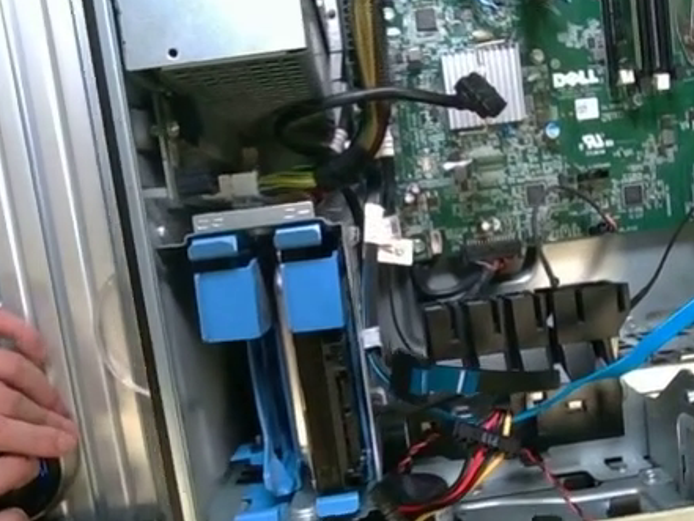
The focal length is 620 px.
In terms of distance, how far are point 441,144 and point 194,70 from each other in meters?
0.175

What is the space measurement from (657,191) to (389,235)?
175 mm

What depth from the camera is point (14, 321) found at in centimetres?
38.2

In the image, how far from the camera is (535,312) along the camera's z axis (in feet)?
0.963

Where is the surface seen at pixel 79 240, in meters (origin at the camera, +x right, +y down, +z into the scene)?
(-0.166, -0.012, 0.401)

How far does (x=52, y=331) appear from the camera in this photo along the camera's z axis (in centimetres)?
40.4

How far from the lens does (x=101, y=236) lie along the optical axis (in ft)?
1.313

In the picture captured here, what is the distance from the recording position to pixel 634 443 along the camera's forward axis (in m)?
0.286

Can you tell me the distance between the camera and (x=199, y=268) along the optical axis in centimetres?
23.5

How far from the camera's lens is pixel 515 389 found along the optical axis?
211 millimetres

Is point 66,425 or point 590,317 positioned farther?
point 66,425

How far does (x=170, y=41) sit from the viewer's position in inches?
8.72

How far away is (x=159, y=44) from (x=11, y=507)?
11.13 inches

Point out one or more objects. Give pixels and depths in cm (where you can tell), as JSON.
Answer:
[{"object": "light-blue flat cable", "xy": [639, 351]}, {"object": "disk", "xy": [323, 384], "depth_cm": 23.9}]

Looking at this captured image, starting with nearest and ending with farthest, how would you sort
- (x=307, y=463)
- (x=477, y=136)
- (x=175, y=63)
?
(x=175, y=63), (x=307, y=463), (x=477, y=136)

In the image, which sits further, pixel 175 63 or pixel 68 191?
pixel 68 191

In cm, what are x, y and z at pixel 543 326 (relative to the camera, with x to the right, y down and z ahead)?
(9.5, 3.2, 29.1)

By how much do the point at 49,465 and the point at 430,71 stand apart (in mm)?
328
